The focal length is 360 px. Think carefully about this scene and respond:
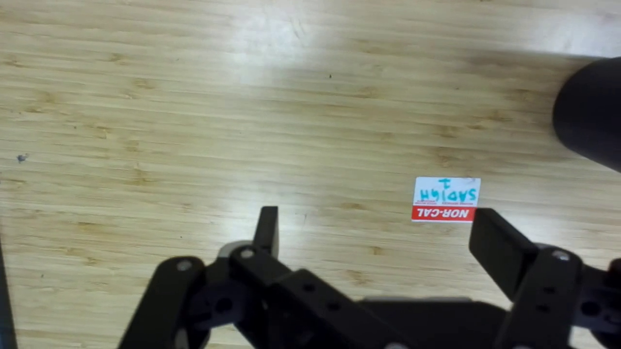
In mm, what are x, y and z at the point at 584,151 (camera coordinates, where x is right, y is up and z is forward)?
(185, 17, 240)

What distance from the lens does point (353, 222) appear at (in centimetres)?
28.8

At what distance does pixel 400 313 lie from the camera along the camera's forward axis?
91 millimetres

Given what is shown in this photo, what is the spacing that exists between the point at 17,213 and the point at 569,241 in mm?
449

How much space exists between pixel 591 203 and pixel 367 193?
178 mm

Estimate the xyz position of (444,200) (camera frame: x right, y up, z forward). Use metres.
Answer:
(0.106, -0.019, 0.282)

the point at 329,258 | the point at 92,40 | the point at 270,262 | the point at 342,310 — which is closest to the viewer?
the point at 342,310

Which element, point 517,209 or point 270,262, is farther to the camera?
point 517,209

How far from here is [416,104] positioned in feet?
0.847

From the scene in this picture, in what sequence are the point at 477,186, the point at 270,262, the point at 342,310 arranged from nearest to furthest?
the point at 342,310 < the point at 270,262 < the point at 477,186

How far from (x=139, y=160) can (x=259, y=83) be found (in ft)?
0.364

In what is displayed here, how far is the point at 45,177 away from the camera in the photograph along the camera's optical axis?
278 mm

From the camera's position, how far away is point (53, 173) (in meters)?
0.277

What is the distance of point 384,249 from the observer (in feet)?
0.972

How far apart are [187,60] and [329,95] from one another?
0.102 metres

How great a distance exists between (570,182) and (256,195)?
0.244m

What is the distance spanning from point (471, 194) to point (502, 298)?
0.106 meters

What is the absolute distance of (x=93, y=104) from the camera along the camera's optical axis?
26.1 centimetres

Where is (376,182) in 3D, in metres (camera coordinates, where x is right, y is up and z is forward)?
(0.051, -0.004, 0.277)

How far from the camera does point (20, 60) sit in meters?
0.252

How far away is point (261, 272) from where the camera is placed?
0.344 feet

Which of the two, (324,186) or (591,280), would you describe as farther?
(324,186)
